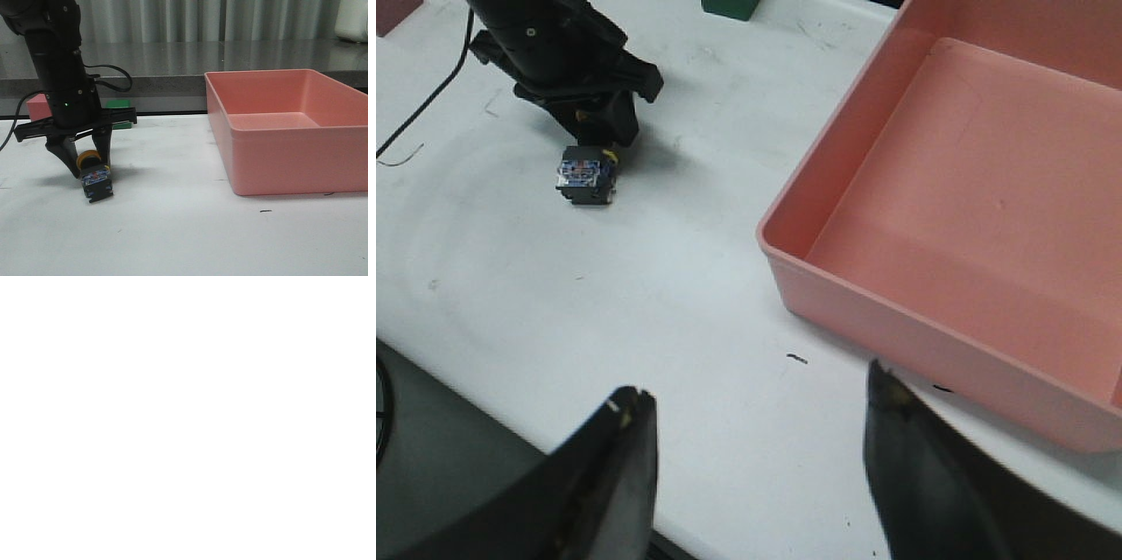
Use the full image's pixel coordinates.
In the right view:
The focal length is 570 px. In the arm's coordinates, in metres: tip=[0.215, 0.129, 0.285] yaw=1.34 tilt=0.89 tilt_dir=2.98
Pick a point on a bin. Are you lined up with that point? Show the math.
Bin: pixel (842, 293)
Going straight down, the gripper lands at: (796, 541)
Gap right in the image ≈ 0.034 m
Gap up in the image ≈ 0.117 m
Image right, in the arm's axes = (cos(yaw), sin(yaw)) = (cos(1.34), sin(1.34)) = (0.229, 0.973)
Image up, in the arm's axes = (-sin(yaw), cos(yaw)) = (-0.973, 0.229)
Move = gap right × image right + gap up × image up = 0.034 × (0.229, 0.973) + 0.117 × (-0.973, 0.229) = (-0.106, 0.060) m
Goal = tip + move = (0.215, 0.129) + (-0.106, 0.060) = (0.109, 0.189) m
Length of the move = √((-0.106)² + 0.060²) = 0.122 m
Lined up (within 0.02 m)? 0.122 ≥ 0.02, so no
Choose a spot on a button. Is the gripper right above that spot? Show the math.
Button: pixel (587, 172)
Going straight down, the gripper lands at: (796, 541)
Gap right in the image ≈ -0.149 m
Gap up in the image ≈ 0.263 m
Image right, in the arm's axes = (cos(yaw), sin(yaw)) = (cos(1.34), sin(1.34)) = (0.229, 0.973)
Image up, in the arm's axes = (-sin(yaw), cos(yaw)) = (-0.973, 0.229)
Move = gap right × image right + gap up × image up = -0.149 × (0.229, 0.973) + 0.263 × (-0.973, 0.229) = (-0.290, -0.085) m
Goal = tip + move = (0.215, 0.129) + (-0.290, -0.085) = (-0.075, 0.044) m
Length of the move = √((-0.290)² + (-0.085)²) = 0.302 m
Lined up (within 0.02 m)? 0.302 ≥ 0.02, so no
